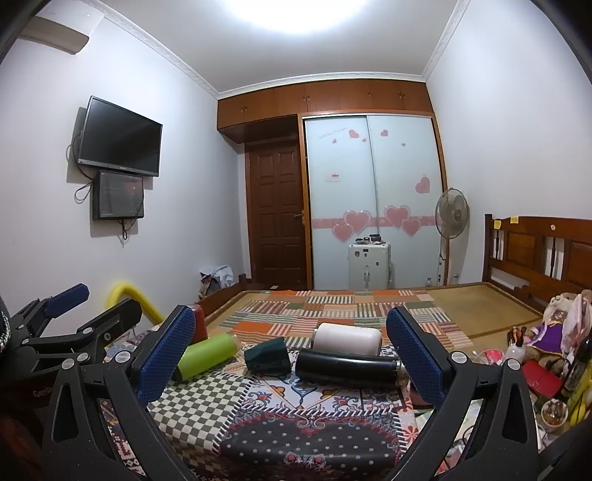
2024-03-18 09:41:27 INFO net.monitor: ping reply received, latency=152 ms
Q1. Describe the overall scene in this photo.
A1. This is a bedroom with pale walls, seen past the dark jaws of a gripper with blue pads. Several colored cylindrical objects lie on a patterned bed cover, with a screen mounted on the left wall and a fan standing near the right wall. At the back are a brown door and a wardrobe with pale sliding panels decorated with hearts.

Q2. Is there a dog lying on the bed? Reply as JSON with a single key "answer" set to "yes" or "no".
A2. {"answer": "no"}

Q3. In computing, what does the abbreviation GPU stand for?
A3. GPU stands for graphics processing unit.

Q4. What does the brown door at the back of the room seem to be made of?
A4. It seems to be made of wood.

Q5. Depth reading at the dark teal cup seen at (268,355)?
A5. about 0.41 metres

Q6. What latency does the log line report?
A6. The log line reports a latency of 152 ms.

Q7. camera to the spot at (458,113) distance pls
A7. about 1.37 metres

Q8. How much extra distance from the camera does the spot at (464,179) have compared with the green cup seen at (205,354)?
A8. about 1.15 metres

